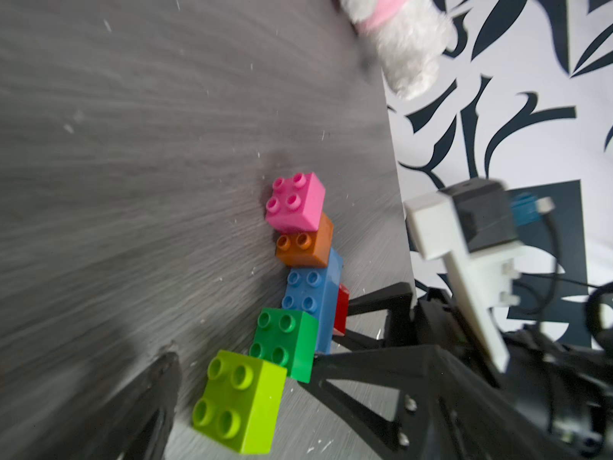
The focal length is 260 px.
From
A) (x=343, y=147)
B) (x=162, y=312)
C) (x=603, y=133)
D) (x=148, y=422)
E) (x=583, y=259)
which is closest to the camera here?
(x=148, y=422)

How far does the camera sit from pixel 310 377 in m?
0.149

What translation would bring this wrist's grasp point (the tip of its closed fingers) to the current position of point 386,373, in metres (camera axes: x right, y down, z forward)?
(0.042, 0.019, 0.035)

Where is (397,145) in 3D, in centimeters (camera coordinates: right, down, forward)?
(20.9, -18.3, 59.4)

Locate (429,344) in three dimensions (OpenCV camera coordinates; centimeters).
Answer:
(7.1, 6.1, 15.3)

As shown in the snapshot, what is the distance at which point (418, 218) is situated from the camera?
13.1cm

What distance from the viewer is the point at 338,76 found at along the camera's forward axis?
1.029 feet

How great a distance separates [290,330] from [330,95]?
246 mm

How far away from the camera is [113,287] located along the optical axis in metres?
0.094

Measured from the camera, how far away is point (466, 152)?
0.531 m

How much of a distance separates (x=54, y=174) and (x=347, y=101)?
31.8 cm

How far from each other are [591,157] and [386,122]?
1.112ft

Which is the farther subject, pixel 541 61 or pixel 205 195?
pixel 541 61

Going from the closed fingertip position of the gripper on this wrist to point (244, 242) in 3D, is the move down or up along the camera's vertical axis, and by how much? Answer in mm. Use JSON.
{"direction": "up", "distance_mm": 40}

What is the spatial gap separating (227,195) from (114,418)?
10.2cm

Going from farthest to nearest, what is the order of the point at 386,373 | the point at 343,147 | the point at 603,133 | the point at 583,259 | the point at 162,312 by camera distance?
the point at 583,259 > the point at 603,133 > the point at 343,147 > the point at 386,373 > the point at 162,312

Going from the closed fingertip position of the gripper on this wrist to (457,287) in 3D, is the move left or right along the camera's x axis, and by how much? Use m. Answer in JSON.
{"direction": "right", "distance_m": 0.084}

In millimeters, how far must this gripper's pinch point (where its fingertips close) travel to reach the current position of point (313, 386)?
66

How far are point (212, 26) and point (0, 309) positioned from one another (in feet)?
0.508

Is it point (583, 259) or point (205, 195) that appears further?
point (583, 259)

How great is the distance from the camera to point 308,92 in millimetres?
240

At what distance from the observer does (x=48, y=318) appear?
7.8 cm

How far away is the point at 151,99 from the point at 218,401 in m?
0.127

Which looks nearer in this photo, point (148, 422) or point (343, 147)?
point (148, 422)

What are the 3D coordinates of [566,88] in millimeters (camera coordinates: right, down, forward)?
(437, -224, 437)

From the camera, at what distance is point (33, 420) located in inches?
2.93

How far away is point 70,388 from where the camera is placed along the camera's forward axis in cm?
8.2
